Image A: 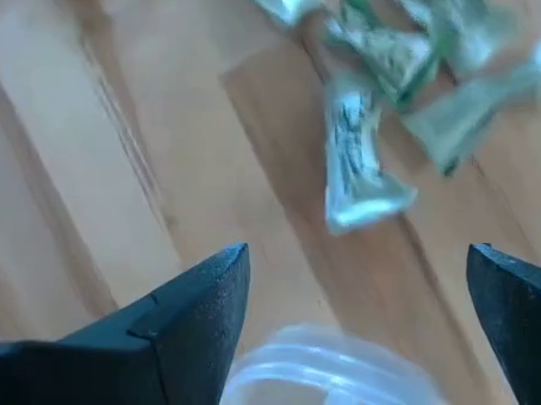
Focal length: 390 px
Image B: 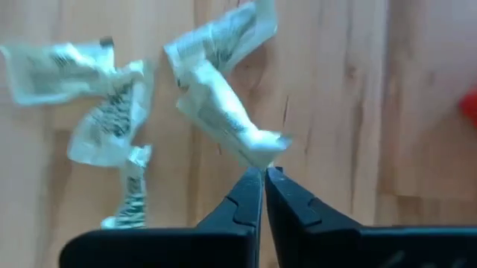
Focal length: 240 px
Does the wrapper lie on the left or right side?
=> left
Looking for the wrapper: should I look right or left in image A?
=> right
